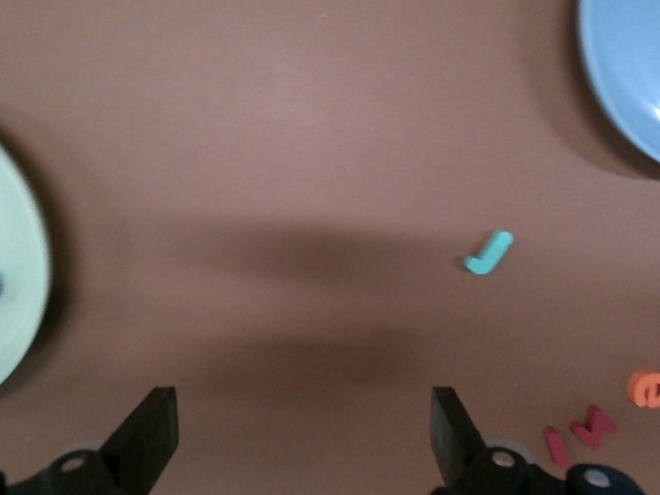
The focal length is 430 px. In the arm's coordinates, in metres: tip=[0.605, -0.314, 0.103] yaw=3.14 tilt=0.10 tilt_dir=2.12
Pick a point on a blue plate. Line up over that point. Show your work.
Blue plate: at (631, 5)
Going straight down, the gripper lands at: (306, 301)
Error right in the picture ≈ 0.200 m
Error up in the picture ≈ 0.175 m
Picture right, in the arm's axes = (cos(yaw), sin(yaw)) = (cos(3.14), sin(3.14)) = (-1.000, 0.002)
Picture up, in the arm's axes = (-sin(yaw), cos(yaw)) = (-0.002, -1.000)
Move = error right × picture right + error up × picture up = 0.200 × (-1.000, 0.002) + 0.175 × (-0.002, -1.000) = (-0.200, -0.175) m
Target = tip + move = (0.605, -0.314) + (-0.200, -0.175) = (0.405, -0.489) m
Distance to move = √((-0.200)² + (-0.175)²) = 0.266 m
Lined up to begin with (within 0.02 m)? 0.266 ≥ 0.02, so no
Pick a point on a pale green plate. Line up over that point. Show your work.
Pale green plate: at (9, 225)
Going straight down, the gripper lands at: (306, 301)
Error right in the picture ≈ -0.172 m
Error up in the picture ≈ 0.055 m
Picture right, in the arm's axes = (cos(yaw), sin(yaw)) = (cos(3.14), sin(3.14)) = (-1.000, 0.002)
Picture up, in the arm's axes = (-sin(yaw), cos(yaw)) = (-0.002, -1.000)
Move = error right × picture right + error up × picture up = -0.172 × (-1.000, 0.002) + 0.055 × (-0.002, -1.000) = (0.172, -0.055) m
Target = tip + move = (0.605, -0.314) + (0.172, -0.055) = (0.777, -0.369) m
Distance to move = √(0.172² + (-0.055)²) = 0.181 m
Lined up to begin with (within 0.02 m)? 0.181 ≥ 0.02, so no
